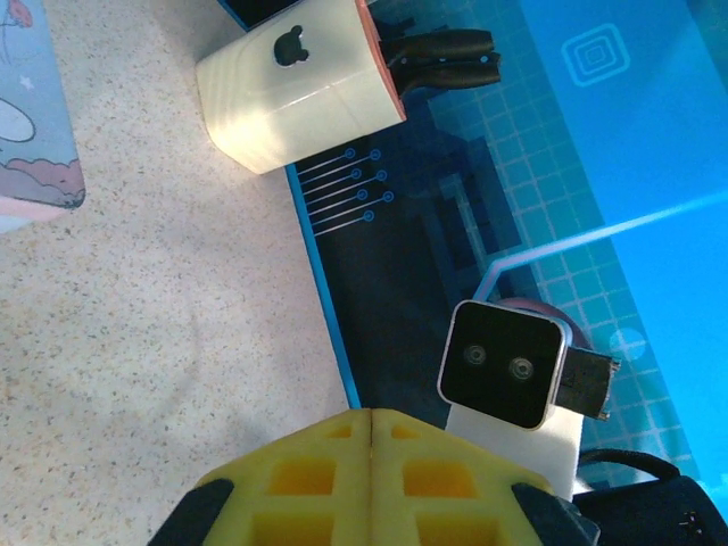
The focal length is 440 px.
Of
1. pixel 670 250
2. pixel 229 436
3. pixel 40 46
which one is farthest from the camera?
pixel 670 250

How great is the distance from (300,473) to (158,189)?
360 mm

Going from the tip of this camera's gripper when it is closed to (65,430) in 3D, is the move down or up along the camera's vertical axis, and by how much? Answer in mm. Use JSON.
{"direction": "down", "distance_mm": 51}

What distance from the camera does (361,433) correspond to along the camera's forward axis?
0.078 metres

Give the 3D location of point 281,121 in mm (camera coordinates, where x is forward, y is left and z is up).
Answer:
(475, 89, 163)

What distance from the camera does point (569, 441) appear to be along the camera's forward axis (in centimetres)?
15.7

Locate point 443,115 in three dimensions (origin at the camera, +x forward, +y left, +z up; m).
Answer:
(0.682, -0.122, 0.242)

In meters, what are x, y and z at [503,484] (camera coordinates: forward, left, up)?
(0.062, -0.020, -0.030)

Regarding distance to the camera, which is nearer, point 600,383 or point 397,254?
point 600,383

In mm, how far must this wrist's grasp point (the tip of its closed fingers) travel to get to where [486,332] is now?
91

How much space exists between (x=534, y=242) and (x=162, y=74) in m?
0.507

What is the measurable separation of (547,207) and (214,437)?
0.523m

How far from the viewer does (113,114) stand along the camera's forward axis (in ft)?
1.149

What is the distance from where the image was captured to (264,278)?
1.651 ft

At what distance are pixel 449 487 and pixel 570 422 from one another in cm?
10.8

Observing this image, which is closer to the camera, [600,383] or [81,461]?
[600,383]

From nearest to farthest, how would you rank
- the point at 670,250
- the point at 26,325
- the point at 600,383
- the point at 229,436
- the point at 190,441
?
the point at 600,383, the point at 26,325, the point at 190,441, the point at 229,436, the point at 670,250

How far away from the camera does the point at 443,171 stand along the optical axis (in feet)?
2.216

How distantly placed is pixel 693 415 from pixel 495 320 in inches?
22.09

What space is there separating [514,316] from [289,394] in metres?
0.353

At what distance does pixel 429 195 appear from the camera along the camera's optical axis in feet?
2.227

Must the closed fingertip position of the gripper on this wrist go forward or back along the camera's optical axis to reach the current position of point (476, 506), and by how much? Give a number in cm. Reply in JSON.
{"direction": "back", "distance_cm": 3.5}

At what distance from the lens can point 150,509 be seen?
26.8 centimetres

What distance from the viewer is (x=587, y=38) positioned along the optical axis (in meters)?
0.629

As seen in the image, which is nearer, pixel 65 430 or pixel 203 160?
pixel 65 430

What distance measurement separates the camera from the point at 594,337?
59.8 centimetres

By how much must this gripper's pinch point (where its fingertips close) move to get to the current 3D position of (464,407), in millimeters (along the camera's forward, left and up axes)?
(82, -39, -19)
